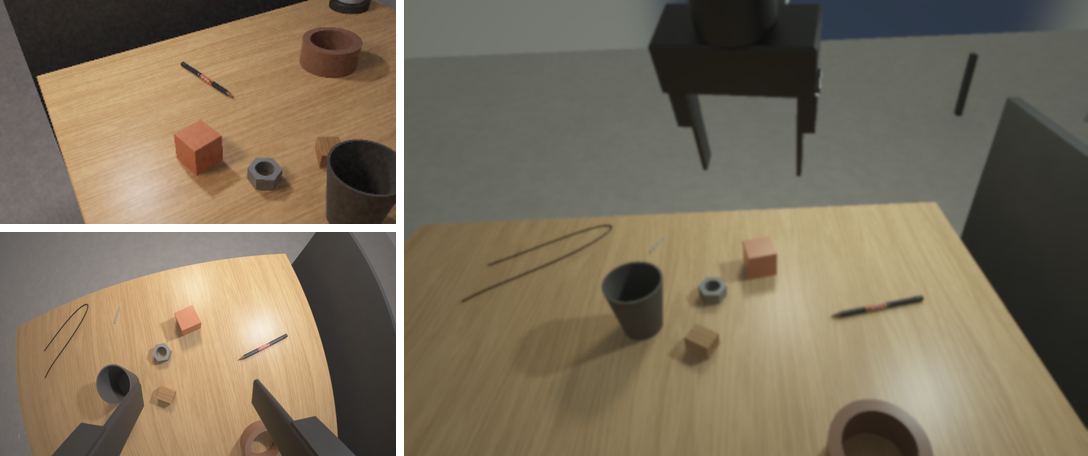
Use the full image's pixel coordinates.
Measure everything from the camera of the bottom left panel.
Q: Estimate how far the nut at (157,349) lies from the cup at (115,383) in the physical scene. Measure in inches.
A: 5
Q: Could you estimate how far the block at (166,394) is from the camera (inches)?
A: 15
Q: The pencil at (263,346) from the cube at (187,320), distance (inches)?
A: 8
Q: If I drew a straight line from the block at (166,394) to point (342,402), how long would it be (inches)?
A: 22
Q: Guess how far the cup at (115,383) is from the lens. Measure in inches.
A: 15
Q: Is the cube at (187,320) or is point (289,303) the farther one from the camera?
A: point (289,303)
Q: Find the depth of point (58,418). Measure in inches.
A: 15
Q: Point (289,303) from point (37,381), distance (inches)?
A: 32
